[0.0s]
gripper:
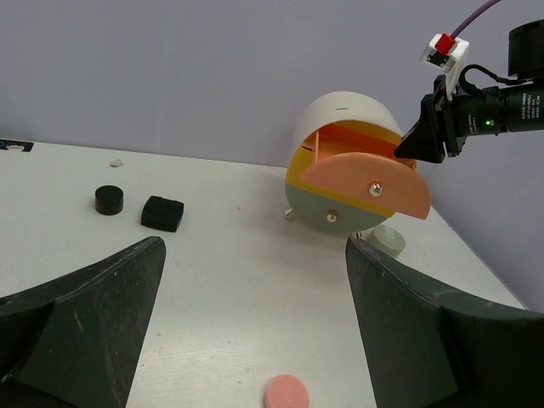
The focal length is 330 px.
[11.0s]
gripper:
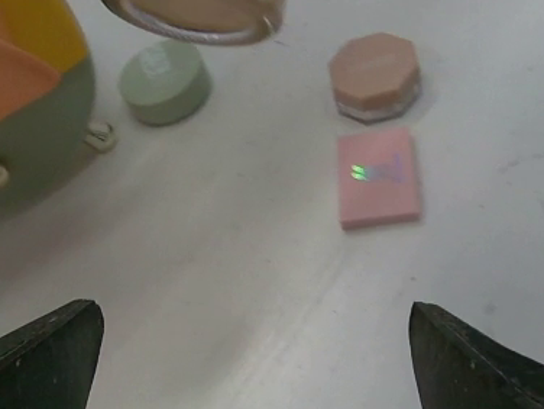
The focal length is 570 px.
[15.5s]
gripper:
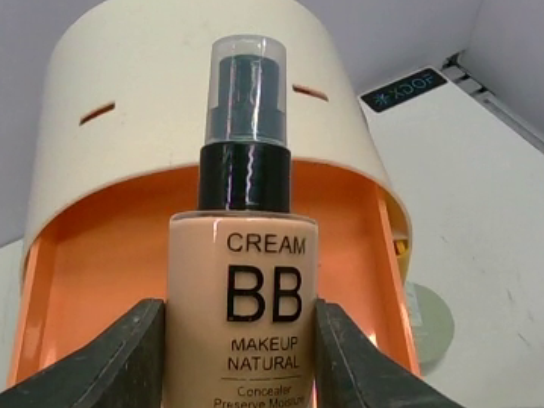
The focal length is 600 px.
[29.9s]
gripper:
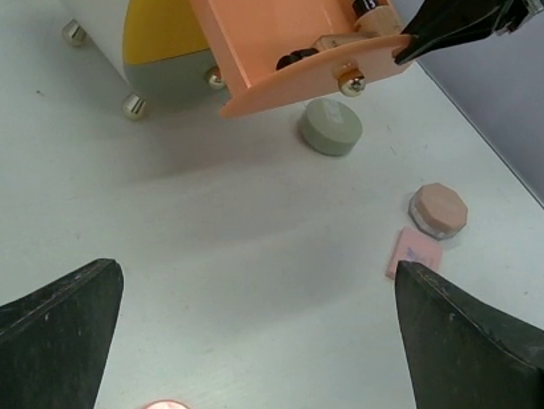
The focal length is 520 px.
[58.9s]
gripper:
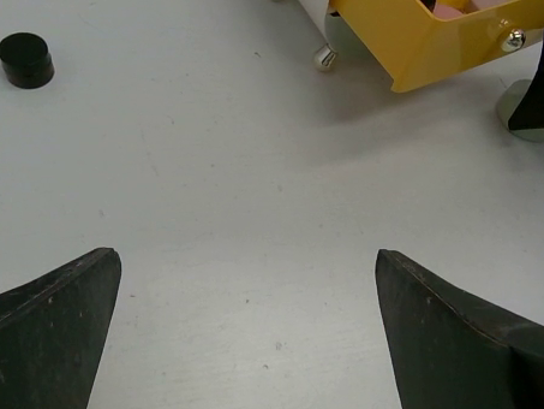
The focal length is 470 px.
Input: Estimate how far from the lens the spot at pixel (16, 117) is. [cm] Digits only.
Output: 44
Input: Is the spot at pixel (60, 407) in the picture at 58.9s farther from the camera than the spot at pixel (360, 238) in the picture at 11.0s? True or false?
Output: false
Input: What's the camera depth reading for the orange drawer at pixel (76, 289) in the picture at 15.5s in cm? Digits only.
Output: 31
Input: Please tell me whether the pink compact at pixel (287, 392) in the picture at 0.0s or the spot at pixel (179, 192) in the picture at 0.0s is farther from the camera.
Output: spot at pixel (179, 192) in the picture at 0.0s
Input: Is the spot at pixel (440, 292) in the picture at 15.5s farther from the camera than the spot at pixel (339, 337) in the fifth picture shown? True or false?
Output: true
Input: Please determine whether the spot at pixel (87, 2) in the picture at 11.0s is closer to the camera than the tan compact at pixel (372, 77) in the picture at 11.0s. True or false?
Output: false
